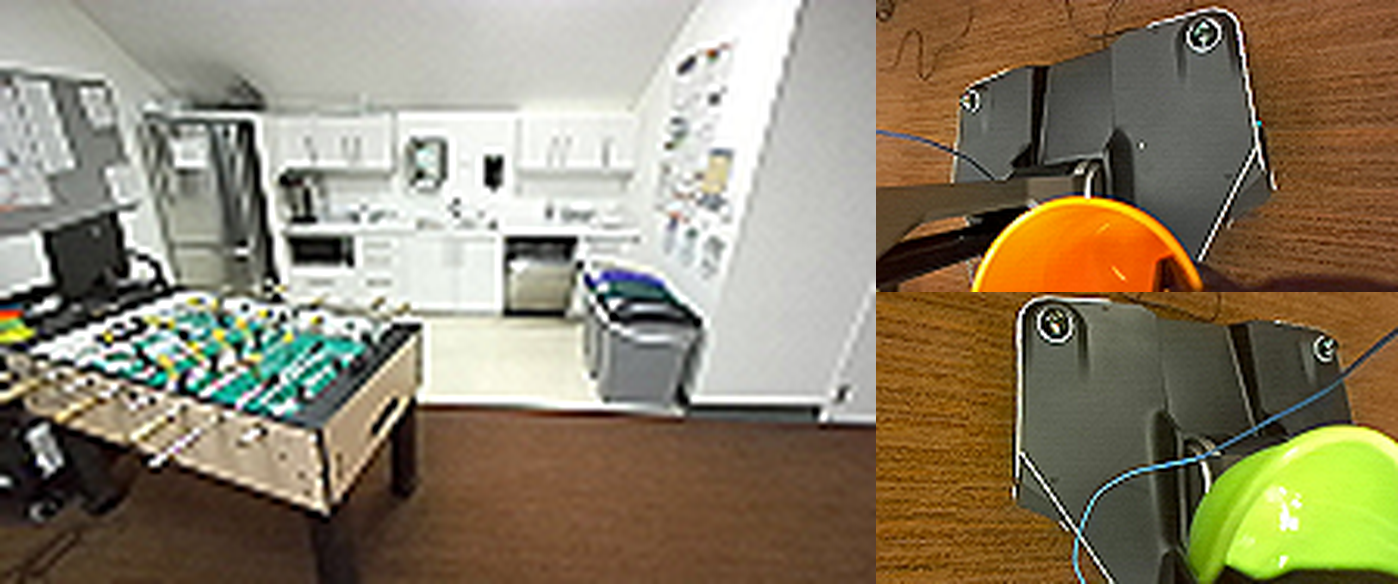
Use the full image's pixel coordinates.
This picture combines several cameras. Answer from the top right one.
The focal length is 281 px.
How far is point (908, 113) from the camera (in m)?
1.043
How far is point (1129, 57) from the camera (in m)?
0.507
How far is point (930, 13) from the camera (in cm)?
98.8
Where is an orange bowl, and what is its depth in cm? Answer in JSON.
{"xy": [1085, 247], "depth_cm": 16.3}
